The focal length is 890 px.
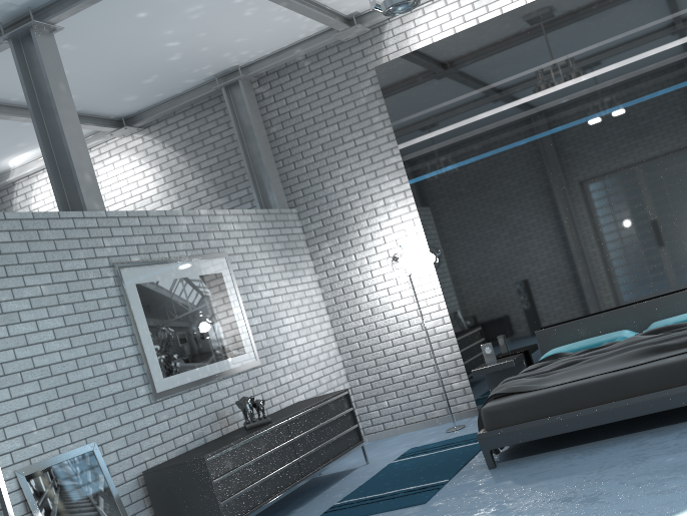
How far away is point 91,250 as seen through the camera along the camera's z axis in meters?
6.25

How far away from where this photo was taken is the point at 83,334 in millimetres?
5933

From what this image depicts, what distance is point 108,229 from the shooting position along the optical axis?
6.48 metres

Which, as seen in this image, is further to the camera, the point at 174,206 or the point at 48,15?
the point at 174,206

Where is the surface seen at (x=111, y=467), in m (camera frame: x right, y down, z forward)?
(-1.49, 1.35, 5.78)

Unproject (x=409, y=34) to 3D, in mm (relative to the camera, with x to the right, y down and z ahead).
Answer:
(634, -2139, 8590)

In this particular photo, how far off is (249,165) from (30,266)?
12.1 feet

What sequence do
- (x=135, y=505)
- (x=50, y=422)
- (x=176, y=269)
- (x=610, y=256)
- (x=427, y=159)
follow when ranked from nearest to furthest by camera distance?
(x=50, y=422) < (x=135, y=505) < (x=176, y=269) < (x=610, y=256) < (x=427, y=159)

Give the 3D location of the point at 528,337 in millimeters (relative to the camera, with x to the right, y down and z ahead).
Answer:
(1711, 732, 8109)

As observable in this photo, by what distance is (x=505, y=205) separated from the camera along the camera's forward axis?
26.7ft

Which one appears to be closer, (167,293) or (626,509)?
(626,509)

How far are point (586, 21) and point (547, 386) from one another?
3563 mm

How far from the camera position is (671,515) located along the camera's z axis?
12.5 feet

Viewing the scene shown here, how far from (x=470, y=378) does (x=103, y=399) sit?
3712 mm

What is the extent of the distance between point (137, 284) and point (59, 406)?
1256 millimetres

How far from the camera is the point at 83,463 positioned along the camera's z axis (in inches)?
219

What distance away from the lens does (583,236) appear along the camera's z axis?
25.8ft

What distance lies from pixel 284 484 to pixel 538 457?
1.87m

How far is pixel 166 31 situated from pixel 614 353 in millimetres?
4501

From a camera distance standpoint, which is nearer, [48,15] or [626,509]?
[626,509]

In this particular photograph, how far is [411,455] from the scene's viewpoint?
24.1ft

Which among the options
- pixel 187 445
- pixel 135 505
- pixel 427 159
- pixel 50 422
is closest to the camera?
pixel 50 422

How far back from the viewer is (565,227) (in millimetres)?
7918
